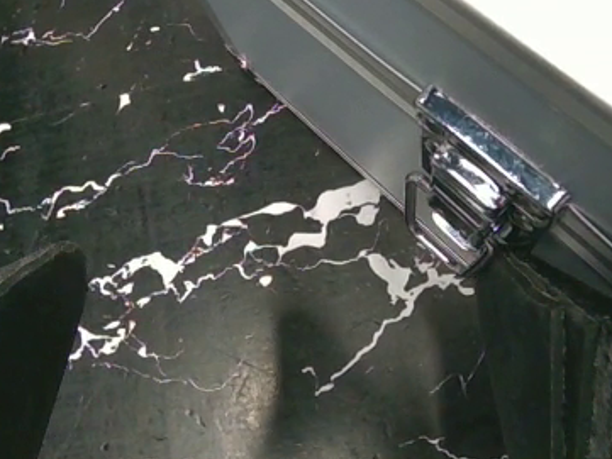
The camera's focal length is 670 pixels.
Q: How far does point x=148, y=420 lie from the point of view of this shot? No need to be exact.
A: 240 mm.
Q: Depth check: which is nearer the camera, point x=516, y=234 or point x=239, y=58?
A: Point x=516, y=234.
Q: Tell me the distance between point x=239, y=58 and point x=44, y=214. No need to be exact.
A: 100 mm.
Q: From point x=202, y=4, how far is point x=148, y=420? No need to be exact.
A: 167 mm.
